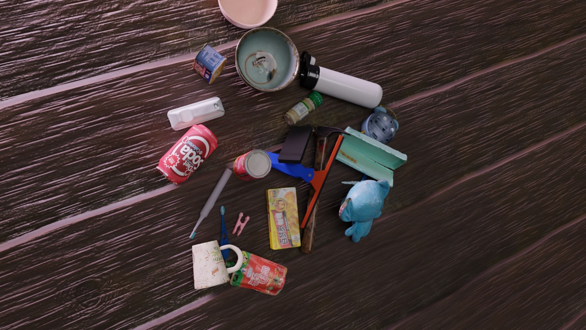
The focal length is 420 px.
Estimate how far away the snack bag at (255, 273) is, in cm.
103.1
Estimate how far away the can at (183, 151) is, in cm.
97.9
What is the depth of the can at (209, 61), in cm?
100.0
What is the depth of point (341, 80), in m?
1.097
